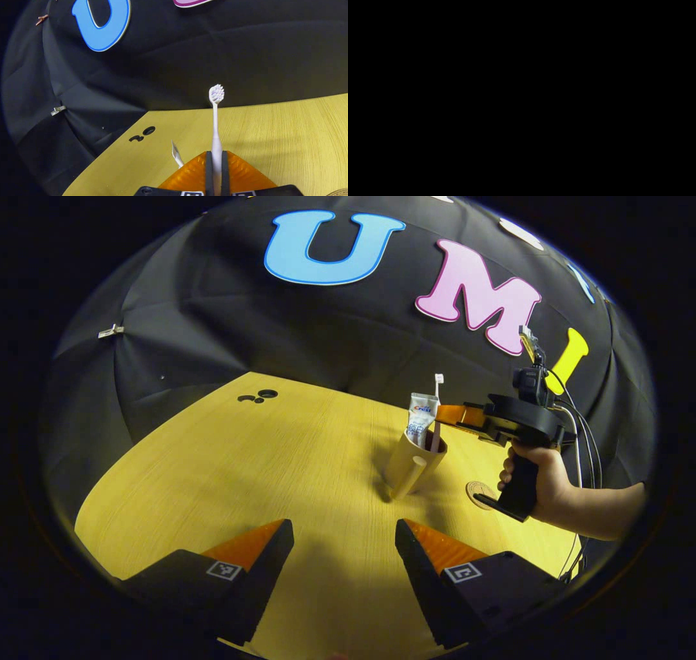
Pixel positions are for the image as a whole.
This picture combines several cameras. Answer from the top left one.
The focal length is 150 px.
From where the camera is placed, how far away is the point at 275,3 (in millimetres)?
156

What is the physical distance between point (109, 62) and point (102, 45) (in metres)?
0.080

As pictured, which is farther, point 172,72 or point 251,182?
point 172,72

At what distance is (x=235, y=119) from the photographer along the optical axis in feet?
1.180

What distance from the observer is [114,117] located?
2.231 ft

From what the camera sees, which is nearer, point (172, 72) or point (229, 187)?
point (229, 187)

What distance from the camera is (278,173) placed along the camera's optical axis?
164 millimetres

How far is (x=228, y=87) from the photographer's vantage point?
0.363 metres

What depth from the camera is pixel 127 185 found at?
0.290m

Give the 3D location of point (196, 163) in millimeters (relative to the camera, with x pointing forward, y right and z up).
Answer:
(118, 17, -67)

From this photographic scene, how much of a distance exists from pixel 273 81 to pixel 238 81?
0.297 feet

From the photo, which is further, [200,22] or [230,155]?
[200,22]

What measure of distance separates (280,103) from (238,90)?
5.18 inches

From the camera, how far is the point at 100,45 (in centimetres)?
39.8

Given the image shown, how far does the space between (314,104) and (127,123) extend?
746mm

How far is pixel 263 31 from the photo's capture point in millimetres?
212

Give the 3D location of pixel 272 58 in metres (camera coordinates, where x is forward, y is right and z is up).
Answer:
(0.244, 0.206, 0.095)
